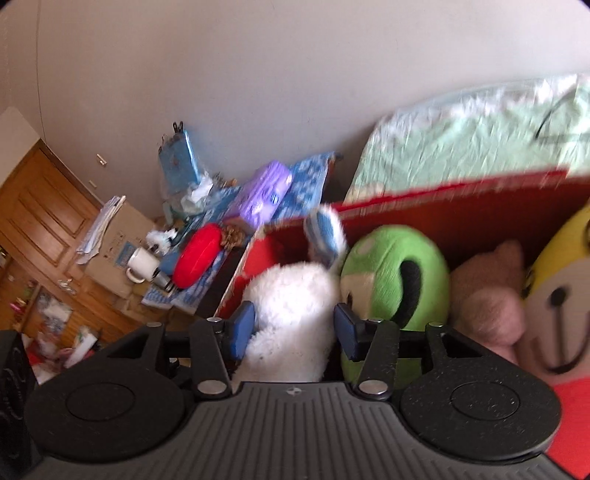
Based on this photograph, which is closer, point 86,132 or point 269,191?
point 269,191

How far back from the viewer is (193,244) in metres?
0.57

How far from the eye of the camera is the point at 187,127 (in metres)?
0.83

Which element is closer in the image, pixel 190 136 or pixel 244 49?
pixel 244 49

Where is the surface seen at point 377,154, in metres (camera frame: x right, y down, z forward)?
(0.148, -0.154, 0.465)

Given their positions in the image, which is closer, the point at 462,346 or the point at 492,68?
the point at 462,346

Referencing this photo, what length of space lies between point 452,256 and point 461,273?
2.4 centimetres

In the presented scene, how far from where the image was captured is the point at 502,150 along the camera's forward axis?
0.29 meters

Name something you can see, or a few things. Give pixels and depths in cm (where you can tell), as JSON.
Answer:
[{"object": "green plush", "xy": [391, 266], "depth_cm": 14.4}, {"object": "white mug", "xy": [142, 264], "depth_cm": 80.5}, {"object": "pink plush", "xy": [487, 295], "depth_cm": 10.5}, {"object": "yellow-faced toy", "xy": [553, 259]}, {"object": "red cardboard box", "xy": [443, 192], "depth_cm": 14.7}, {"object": "white plush toy", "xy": [291, 295], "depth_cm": 14.2}]

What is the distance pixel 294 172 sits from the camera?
641 mm

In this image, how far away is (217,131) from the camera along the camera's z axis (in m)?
0.80

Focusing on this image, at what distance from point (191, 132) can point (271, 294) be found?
0.88m

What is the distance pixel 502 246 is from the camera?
0.14 m

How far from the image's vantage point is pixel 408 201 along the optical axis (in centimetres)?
16.2

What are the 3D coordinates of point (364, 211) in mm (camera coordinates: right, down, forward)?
(47, -19, 183)

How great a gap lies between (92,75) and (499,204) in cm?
130.6

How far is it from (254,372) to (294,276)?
5.7cm

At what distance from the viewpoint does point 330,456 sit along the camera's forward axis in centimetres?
3.7
